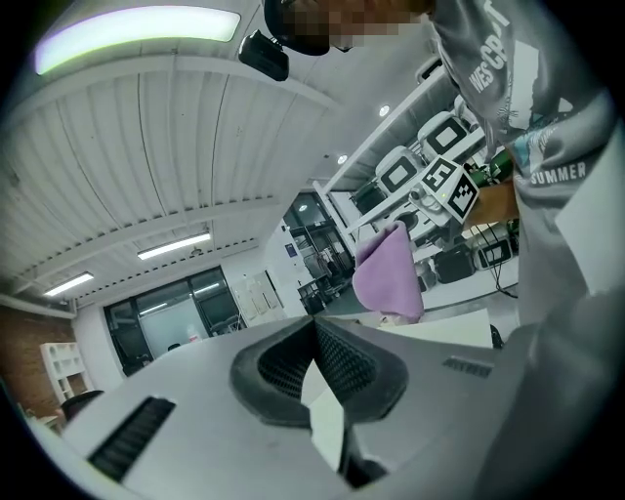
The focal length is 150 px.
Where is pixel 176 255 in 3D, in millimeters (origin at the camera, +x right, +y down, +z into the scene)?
(-3042, 163, 2571)

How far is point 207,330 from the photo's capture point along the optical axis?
9.410 feet

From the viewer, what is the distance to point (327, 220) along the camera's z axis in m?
6.592

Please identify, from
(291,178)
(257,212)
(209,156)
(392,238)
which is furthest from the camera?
(257,212)

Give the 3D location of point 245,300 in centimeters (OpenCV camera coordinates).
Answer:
(-154.7, 119.9, 309.1)

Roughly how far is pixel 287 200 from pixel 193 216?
1.685m

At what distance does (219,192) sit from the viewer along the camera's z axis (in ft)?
6.191

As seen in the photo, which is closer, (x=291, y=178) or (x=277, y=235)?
(x=291, y=178)

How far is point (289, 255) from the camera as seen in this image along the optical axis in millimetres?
4630

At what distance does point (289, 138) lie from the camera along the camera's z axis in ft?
5.440

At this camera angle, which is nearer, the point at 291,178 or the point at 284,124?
the point at 284,124

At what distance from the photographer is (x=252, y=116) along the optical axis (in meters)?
1.156

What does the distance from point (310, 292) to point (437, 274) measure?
3711mm

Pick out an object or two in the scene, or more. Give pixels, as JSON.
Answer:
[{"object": "cloth", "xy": [386, 273]}]

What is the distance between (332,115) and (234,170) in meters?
1.502

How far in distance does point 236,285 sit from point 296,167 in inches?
110.30

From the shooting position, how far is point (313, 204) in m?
6.566

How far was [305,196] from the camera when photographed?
6.513 m
